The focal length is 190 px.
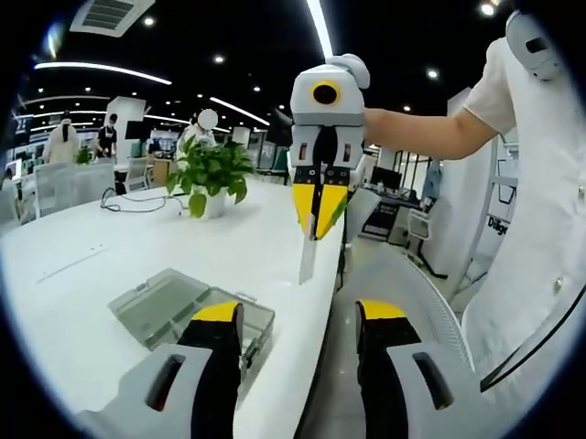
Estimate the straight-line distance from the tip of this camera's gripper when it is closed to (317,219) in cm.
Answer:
7.2

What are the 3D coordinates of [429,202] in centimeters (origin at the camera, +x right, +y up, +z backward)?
(189.5, 23.1, -228.9)

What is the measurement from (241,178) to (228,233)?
0.697ft

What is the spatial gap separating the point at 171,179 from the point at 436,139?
760mm

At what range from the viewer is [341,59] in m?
0.150

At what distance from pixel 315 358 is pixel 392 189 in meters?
3.514

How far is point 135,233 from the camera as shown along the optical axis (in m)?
0.440

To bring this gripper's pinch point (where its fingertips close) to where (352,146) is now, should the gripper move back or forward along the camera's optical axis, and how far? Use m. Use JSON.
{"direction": "forward", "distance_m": 0.059}

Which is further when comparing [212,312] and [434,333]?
[434,333]

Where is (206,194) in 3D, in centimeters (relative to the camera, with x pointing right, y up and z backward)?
(-32.3, 8.7, -63.0)

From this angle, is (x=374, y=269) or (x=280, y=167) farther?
(x=280, y=167)

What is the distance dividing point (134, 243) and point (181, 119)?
5671mm

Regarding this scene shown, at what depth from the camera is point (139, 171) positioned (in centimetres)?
205.8

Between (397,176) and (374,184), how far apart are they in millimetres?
483

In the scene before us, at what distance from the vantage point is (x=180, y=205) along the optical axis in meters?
0.767

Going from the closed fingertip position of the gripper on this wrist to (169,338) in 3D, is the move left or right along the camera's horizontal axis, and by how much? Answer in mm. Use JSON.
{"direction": "left", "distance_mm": 173}

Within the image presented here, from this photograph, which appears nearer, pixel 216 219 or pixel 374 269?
pixel 374 269

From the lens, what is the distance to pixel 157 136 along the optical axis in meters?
3.936

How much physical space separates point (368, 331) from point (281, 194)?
4.444ft

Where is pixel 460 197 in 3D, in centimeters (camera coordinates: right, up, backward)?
(196.6, 26.2, -171.0)

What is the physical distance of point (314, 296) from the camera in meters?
0.371

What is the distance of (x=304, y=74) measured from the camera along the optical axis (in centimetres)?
14.4

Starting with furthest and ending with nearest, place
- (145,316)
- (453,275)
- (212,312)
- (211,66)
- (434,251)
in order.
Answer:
(211,66)
(434,251)
(453,275)
(145,316)
(212,312)

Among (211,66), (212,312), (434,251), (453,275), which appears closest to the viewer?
(212,312)

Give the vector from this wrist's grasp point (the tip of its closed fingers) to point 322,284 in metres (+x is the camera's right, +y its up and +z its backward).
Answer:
(0.054, -0.091, -0.302)

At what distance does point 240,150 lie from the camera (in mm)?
680

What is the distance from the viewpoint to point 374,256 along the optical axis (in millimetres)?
337
